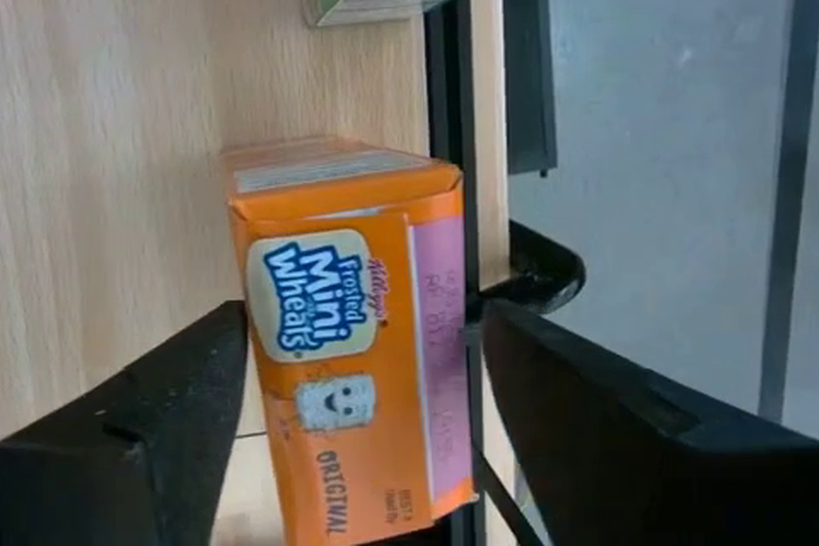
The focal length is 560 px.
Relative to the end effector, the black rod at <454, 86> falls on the right.
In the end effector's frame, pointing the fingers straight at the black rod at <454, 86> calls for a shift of 0.045 metres right and 0.031 metres up.
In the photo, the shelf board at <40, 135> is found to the left of the gripper.
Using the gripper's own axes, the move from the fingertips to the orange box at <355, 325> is 0.005 metres left, 0.005 metres up and 0.007 metres back.
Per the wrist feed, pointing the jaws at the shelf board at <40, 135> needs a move up.
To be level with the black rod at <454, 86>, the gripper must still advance 0.155 metres.
